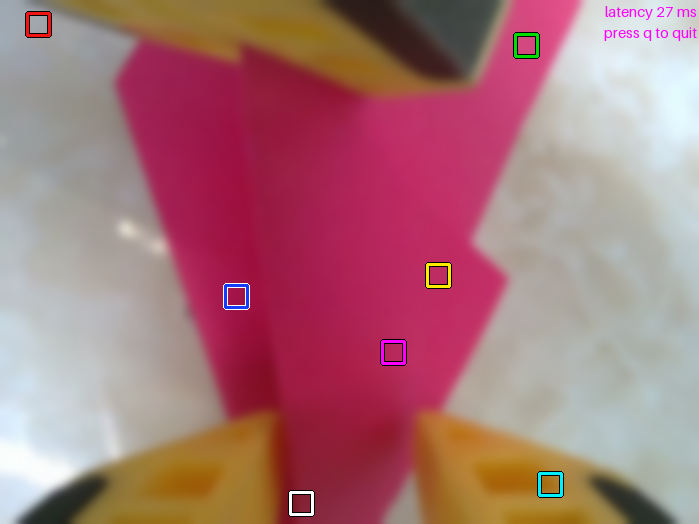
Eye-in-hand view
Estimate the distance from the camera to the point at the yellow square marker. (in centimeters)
About 11.1cm from the camera.
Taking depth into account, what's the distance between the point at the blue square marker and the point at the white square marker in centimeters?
Roughly 5.0cm.
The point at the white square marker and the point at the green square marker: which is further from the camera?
The point at the green square marker, it's more distant.
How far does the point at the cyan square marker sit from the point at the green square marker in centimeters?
11.5cm
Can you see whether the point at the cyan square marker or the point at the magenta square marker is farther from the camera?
The farther one is the point at the magenta square marker.
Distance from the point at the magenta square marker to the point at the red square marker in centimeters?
It's about 10.9cm.
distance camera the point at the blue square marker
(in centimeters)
10.3cm from the camera.
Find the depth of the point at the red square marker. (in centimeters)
Roughly 9.5cm.
